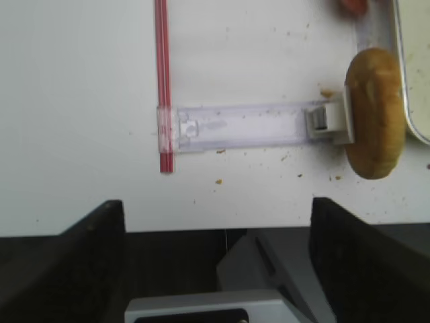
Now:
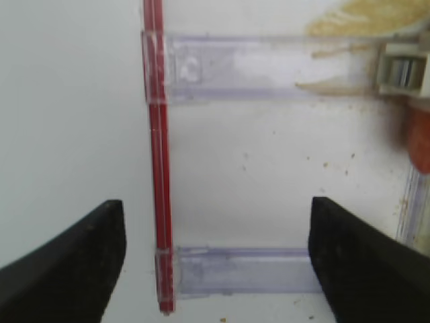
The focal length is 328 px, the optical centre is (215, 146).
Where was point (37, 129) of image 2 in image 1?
[69, 10]
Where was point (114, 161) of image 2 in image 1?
[125, 33]
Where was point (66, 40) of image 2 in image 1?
out of view
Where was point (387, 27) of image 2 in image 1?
out of view
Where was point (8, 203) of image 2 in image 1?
[37, 73]
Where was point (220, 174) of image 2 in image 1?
[208, 41]
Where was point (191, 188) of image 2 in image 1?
[185, 54]
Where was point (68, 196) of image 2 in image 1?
[87, 65]
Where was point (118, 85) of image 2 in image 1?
out of view
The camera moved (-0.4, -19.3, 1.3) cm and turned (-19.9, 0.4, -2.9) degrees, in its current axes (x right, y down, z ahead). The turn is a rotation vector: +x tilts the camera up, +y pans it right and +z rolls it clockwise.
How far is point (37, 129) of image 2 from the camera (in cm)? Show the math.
Same point in image 1: (69, 10)
Lens distortion: small
Without the rotation = (69, 10) rotated by (19.9, -0.4, 2.9) degrees = (40, -165)
Disparity in y = -165 - 129 = -294 px
Pixels from centre = -165 - 146 = -311 px
Depth = (focal length × move down - pixels from centre × move ahead) / disparity = (328 × (-19.3) - (-311) × 1.3) / (-294) = (-6330.4 - (-404.3)) / (-294) = -5926.1 / (-294) = 20.2 cm
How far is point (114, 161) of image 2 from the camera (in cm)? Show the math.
Same point in image 1: (125, 33)
Lens distortion: small
Without the rotation = (125, 33) rotated by (19.9, -0.4, 2.9) degrees = (113, -125)
Disparity in y = -125 - 161 = -286 px
Pixels from centre = -125 - 146 = -271 px
Depth = (focal length × move down - pixels from centre × move ahead) / disparity = (328 × (-19.3) - (-271) × 1.3) / (-286) = (-6330.4 - (-352.3)) / (-286) = -5978.1 / (-286) = 20.9 cm
